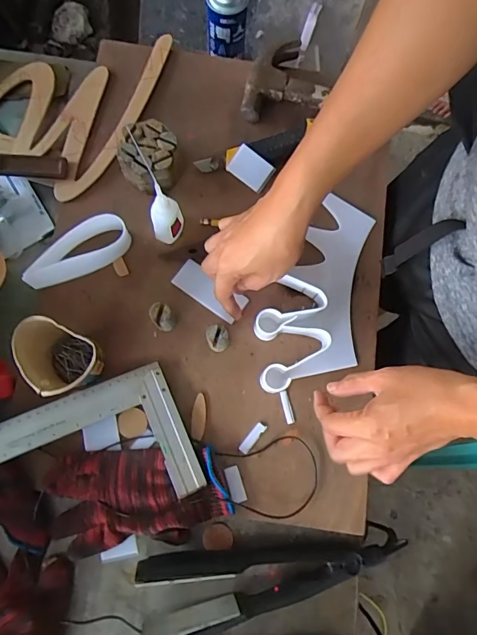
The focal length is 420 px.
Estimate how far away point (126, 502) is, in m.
0.45
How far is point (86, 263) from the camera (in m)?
0.49
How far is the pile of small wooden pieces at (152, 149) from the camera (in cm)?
53.2
